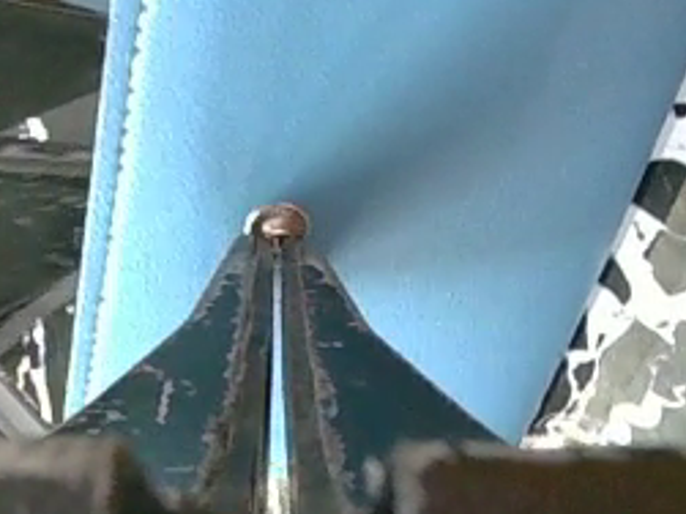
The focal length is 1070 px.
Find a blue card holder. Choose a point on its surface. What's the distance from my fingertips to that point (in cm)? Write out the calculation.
Where the fingertips would meet: pixel (279, 269), depth ≈ 14.9 cm
Blue card holder: pixel (419, 61), depth ≈ 13.2 cm
Forward = object depth − fingertip depth = 13.2 − 14.9 = -1.7 cm
Right of the fingertips ≈ 1.7 cm
Down from the fingertips ≈ -2.8 cm
Total distance = √(forward² + right² + down²) = √((-1.7)² + 1.7² + (-2.8)²) = 3.7 cm
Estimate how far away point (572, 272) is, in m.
0.160
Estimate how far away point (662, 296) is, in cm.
16.3
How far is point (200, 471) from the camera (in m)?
0.073
